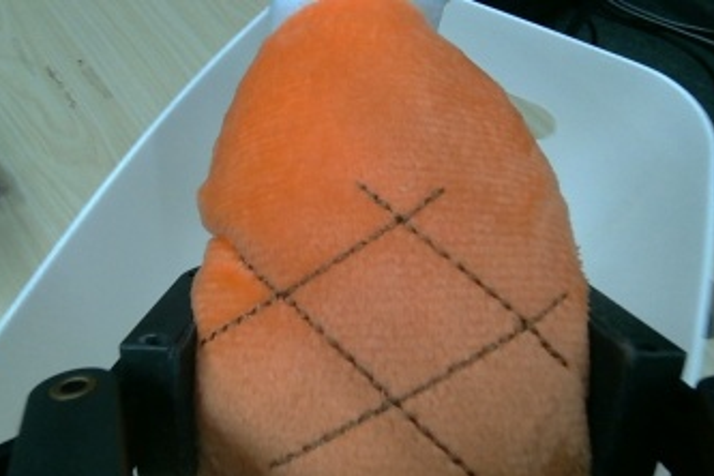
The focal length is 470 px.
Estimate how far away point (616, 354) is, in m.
0.07
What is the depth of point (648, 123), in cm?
20.4
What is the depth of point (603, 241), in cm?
24.0
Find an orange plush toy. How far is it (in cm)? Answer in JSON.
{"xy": [391, 266], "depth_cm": 6.7}
